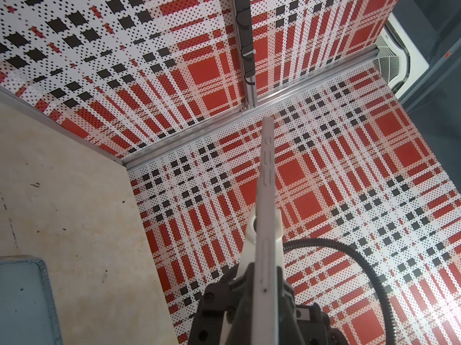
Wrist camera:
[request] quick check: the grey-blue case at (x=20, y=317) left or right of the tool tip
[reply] left
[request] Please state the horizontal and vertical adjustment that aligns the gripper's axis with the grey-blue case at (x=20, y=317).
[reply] 29.4 centimeters left / 17.1 centimeters down
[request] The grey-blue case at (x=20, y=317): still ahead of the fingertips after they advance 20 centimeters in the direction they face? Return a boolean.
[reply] False
